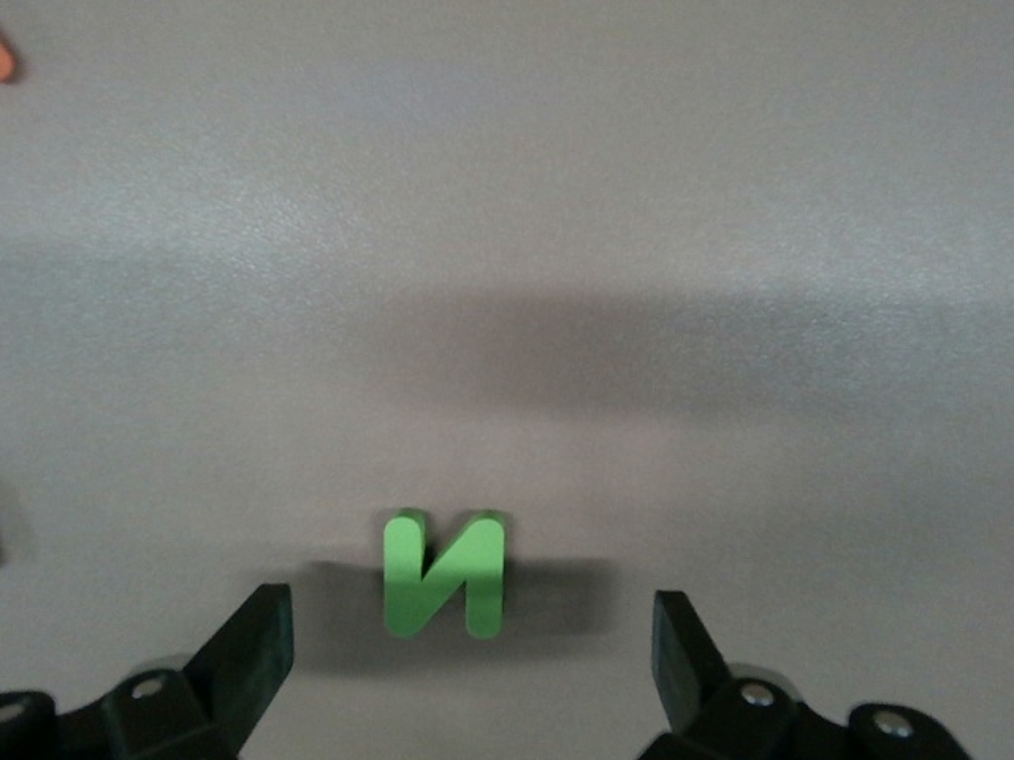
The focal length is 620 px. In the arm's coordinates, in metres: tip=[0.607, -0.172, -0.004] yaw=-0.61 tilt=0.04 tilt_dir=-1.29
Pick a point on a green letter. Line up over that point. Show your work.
Green letter: pixel (472, 558)
Where the gripper would land: (473, 618)
Gap right in the image ~ 0.001 m
Gap up in the image ~ 0.020 m
Image right, in the arm's axes = (cos(yaw), sin(yaw)) = (cos(-0.61), sin(-0.61)) = (0.820, -0.573)
Image up, in the arm's axes = (-sin(yaw), cos(yaw)) = (0.573, 0.820)
Move = gap right * image right + gap up * image up = 0.001 * (0.820, -0.573) + 0.020 * (0.573, 0.820) = (0.012, 0.016) m
Goal = tip + move = (0.607, -0.172) + (0.012, 0.016) = (0.619, -0.156) m
Distance to move = sqrt(0.012**2 + 0.016**2) = 0.02000 m
Lined up already (within 0.02 m)? 0.02000 >= 0.02, so no
